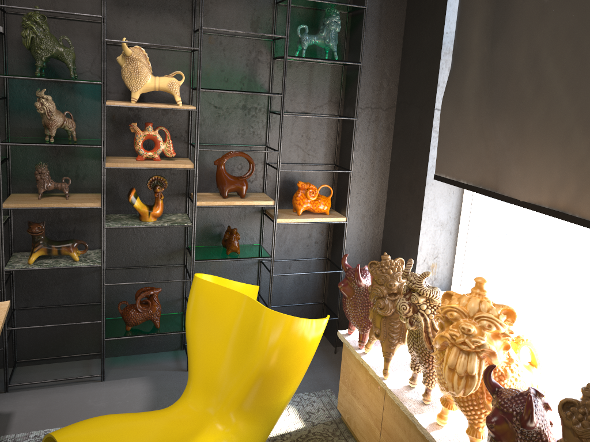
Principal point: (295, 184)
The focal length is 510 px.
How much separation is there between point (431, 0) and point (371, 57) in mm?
481

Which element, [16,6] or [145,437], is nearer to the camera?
[145,437]

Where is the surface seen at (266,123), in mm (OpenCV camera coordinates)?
(-184, -393, 3296)

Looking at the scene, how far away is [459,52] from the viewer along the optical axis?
278 centimetres

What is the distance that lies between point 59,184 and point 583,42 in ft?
8.67

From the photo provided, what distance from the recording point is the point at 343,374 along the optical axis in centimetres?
270

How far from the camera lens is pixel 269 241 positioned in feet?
11.4

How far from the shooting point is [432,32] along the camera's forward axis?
9.83 ft

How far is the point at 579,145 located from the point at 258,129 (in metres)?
1.87

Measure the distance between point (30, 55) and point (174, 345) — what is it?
1.98 metres

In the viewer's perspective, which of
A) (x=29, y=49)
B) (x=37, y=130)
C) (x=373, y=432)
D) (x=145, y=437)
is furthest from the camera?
(x=37, y=130)

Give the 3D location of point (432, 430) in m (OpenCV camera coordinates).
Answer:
(0.52, 0.93, 1.92)

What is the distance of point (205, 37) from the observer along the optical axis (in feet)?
10.1

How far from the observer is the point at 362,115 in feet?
10.9

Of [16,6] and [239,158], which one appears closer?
[16,6]

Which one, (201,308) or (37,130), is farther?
(37,130)

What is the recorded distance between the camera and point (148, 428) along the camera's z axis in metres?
2.05

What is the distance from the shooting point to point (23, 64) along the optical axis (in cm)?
278

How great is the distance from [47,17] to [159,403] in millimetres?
2208

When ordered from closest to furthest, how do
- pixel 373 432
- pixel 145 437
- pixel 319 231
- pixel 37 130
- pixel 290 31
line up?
pixel 145 437 → pixel 373 432 → pixel 37 130 → pixel 290 31 → pixel 319 231

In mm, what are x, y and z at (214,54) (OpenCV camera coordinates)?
(-489, -791, 3104)

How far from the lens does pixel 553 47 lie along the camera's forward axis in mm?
2159

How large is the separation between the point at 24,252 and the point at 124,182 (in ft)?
2.25
